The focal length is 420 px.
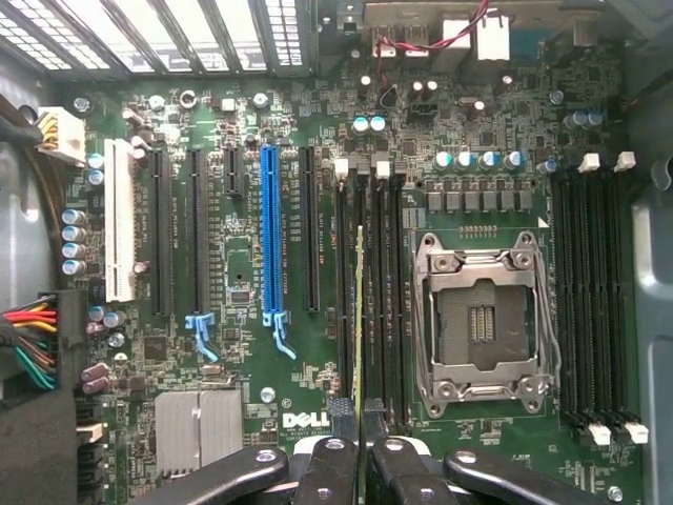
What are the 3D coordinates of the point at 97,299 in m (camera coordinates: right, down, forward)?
(-0.130, 0.023, 0.224)

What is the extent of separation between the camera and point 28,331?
192 millimetres

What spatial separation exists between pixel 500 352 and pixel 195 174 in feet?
0.641

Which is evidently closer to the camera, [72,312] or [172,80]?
[72,312]

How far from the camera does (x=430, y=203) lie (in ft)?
0.758

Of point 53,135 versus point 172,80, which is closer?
point 53,135

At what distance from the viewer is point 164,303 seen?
0.726 ft

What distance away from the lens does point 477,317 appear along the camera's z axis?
9.15 inches

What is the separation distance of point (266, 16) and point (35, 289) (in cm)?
17.9

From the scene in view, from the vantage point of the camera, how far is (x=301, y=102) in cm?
23.5

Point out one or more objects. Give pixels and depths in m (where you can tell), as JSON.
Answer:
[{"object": "empty processor socket", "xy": [483, 321], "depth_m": 0.233}, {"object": "ram", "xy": [360, 315]}]

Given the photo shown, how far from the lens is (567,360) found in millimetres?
231

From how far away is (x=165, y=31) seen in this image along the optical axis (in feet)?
0.621

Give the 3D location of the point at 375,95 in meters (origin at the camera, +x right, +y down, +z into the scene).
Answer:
(0.023, -0.092, 0.235)

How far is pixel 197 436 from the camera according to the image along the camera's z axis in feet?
0.726

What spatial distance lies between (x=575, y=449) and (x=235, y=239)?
0.228 m

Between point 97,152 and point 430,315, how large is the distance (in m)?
0.208
